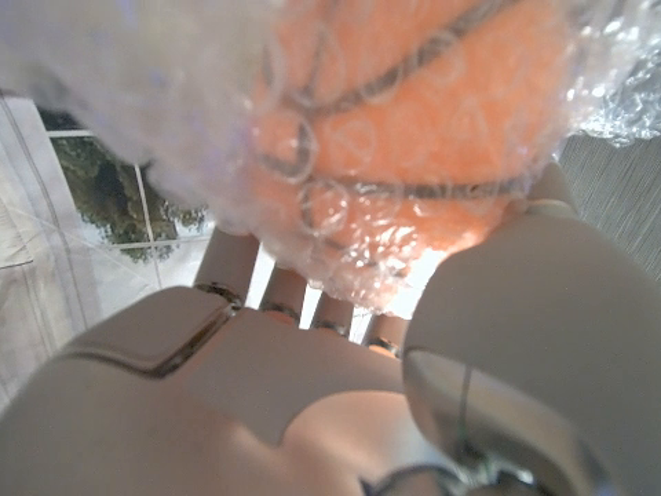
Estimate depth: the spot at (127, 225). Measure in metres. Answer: 0.398
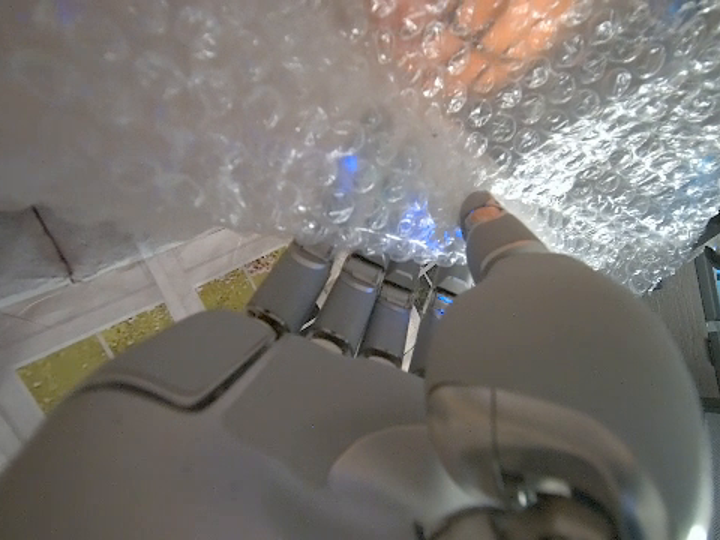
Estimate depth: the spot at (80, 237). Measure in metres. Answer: 0.444
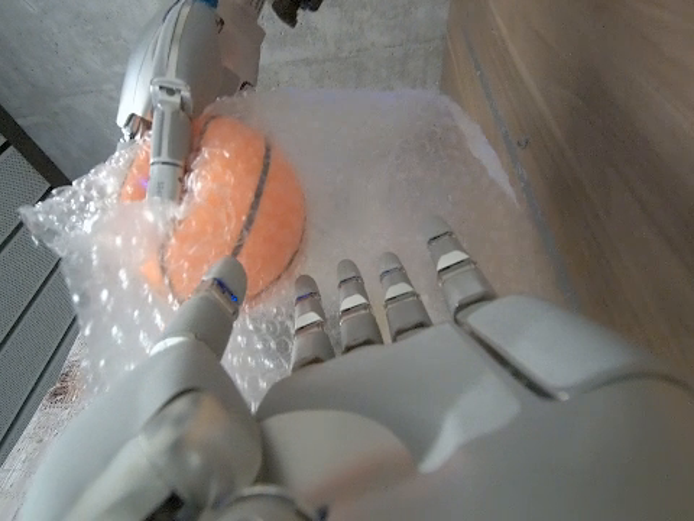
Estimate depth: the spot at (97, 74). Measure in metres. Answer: 0.995
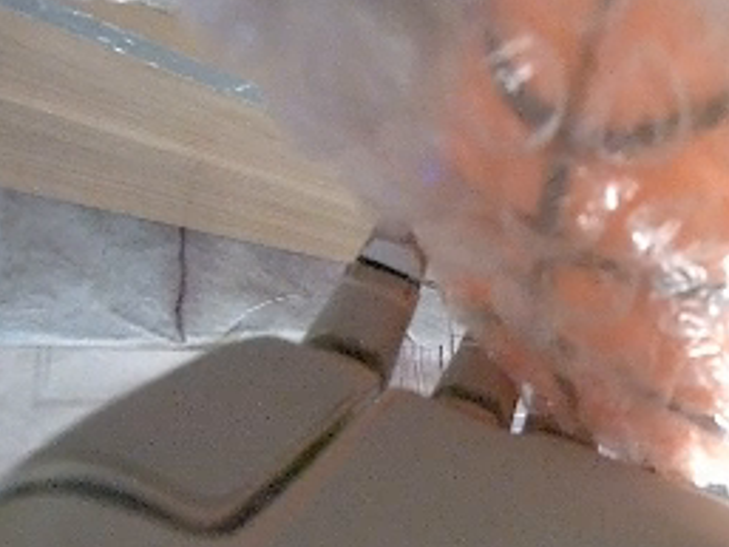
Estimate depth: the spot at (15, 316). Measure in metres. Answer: 0.472
